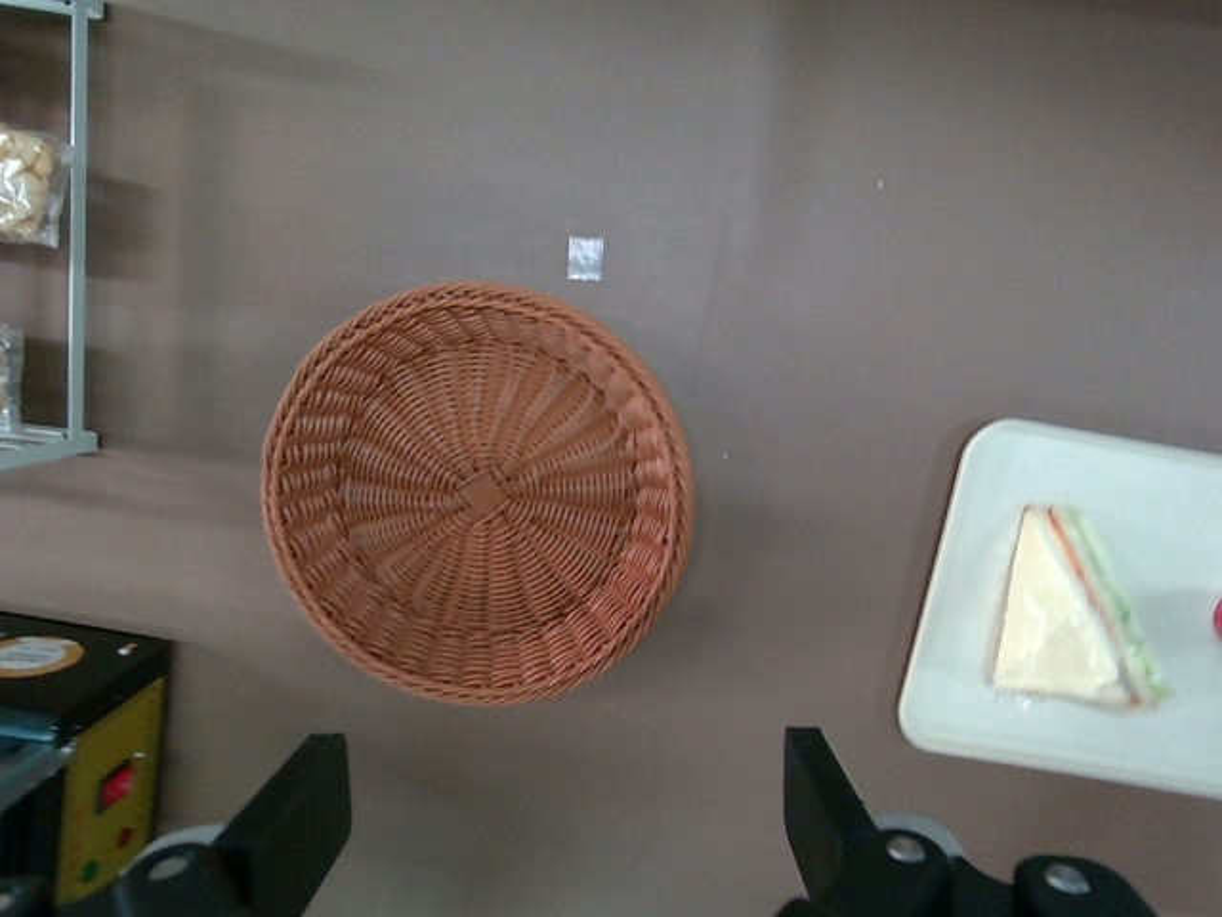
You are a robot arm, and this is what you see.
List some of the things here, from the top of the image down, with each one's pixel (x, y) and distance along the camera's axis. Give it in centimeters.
- clear snack bag: [12, 341]; 46.0 cm
- grey metal rack: [31, 446]; 50.8 cm
- brown wicker basket: [474, 493]; 54.4 cm
- white tray: [1156, 509]; 56.1 cm
- black yellow box: [83, 709]; 47.4 cm

